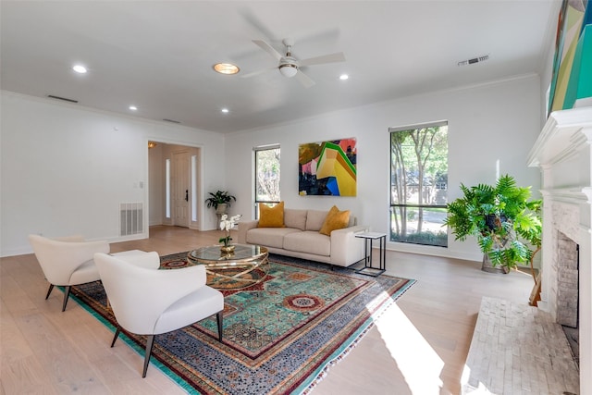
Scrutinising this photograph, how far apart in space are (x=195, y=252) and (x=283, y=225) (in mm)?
1895

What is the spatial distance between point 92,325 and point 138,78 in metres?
3.42

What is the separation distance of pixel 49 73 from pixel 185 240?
12.5ft

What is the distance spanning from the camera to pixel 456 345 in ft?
6.83

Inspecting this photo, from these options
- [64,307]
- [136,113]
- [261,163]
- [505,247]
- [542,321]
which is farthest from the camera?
[261,163]

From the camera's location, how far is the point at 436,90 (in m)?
4.67

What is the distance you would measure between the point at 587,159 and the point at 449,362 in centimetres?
148

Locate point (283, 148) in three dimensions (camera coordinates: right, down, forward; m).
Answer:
(-0.31, -1.23, 6.87)

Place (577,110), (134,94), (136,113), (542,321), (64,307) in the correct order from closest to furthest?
(577,110) → (542,321) → (64,307) → (134,94) → (136,113)

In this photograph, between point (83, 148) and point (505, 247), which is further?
point (83, 148)

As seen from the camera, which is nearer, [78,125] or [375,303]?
[375,303]

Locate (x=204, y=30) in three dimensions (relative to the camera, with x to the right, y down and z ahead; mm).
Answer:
(-959, -1763, 2891)

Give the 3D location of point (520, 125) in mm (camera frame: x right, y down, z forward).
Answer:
(3351, -1078, 4102)

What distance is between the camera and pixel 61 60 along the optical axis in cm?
357

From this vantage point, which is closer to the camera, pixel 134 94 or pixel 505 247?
pixel 505 247

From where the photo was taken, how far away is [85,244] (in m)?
2.79

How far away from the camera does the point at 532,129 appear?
13.2 ft

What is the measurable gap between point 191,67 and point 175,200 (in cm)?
617

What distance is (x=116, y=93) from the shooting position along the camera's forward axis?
15.7 feet

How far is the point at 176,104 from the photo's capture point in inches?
212

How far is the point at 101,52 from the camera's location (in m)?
3.34

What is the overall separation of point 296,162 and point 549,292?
199 inches

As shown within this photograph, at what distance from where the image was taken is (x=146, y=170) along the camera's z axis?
6590 millimetres
